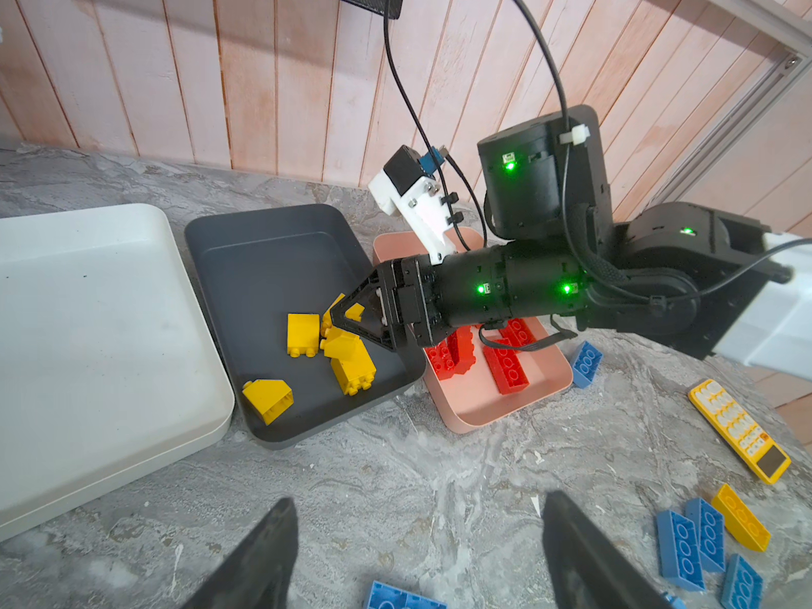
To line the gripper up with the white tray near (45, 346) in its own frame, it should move 34 cm left and 7 cm down.
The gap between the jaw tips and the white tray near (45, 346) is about 40 cm.
